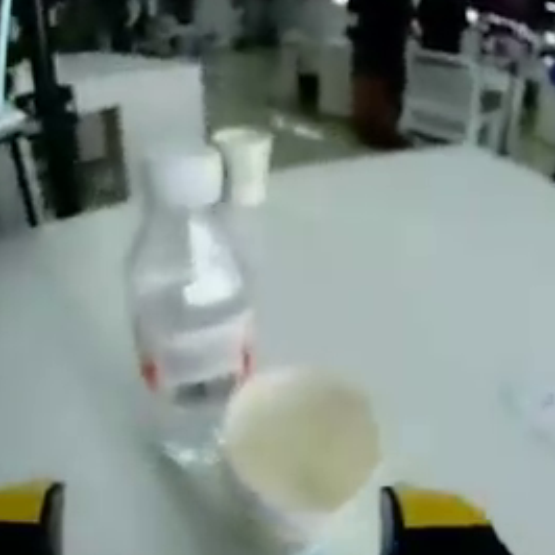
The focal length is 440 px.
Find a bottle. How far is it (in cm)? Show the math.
Pixel: (190, 311)
Opposite edges: (131, 316), (249, 298)
Size in the image = sqrt((249 - 131)**2 + (316 - 298)**2) = 119 px
Real size ~ 5.0 cm
Distance = focal length * real size / size in the image = 440 * 5.0 / 119 = 18.5 cm
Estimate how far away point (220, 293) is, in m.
0.178
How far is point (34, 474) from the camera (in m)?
0.237
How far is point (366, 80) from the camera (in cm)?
284.8
